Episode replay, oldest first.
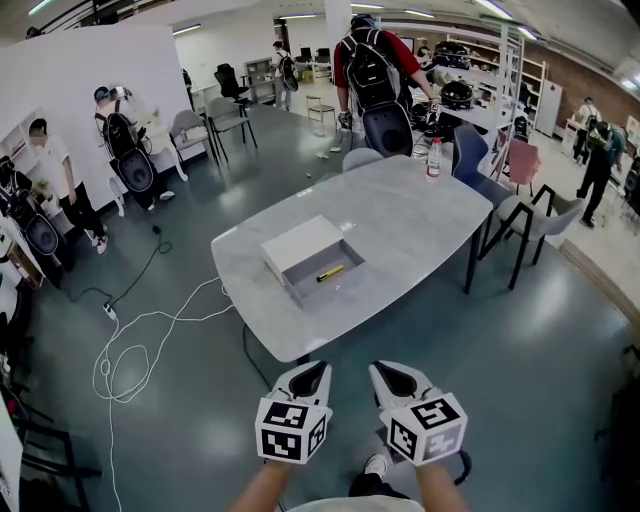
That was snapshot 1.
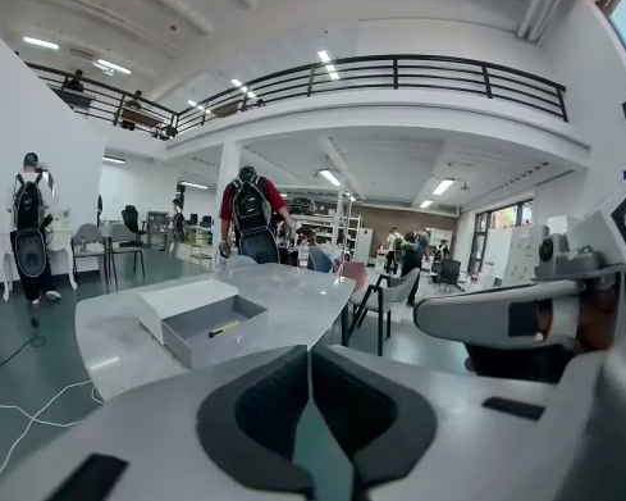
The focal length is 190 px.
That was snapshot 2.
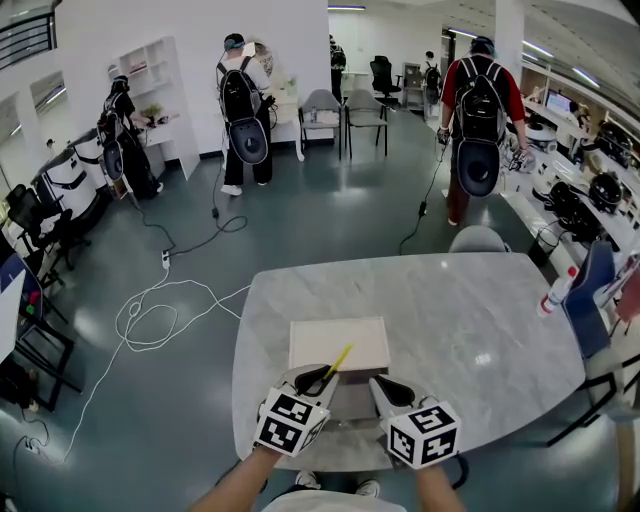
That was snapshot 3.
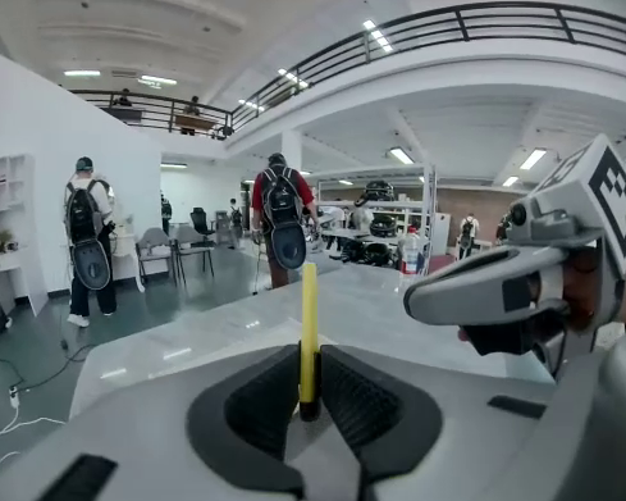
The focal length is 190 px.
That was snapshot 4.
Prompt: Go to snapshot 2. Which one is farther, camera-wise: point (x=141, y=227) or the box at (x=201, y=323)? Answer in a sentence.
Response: Point (x=141, y=227) is more distant.

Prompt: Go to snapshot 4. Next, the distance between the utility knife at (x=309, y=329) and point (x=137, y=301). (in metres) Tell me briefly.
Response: Approximately 2.70 m.

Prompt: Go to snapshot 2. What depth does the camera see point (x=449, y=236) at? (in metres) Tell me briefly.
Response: 4.89 m or so.

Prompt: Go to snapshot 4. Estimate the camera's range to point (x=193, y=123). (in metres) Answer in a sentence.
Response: Its depth is about 3.74 m.

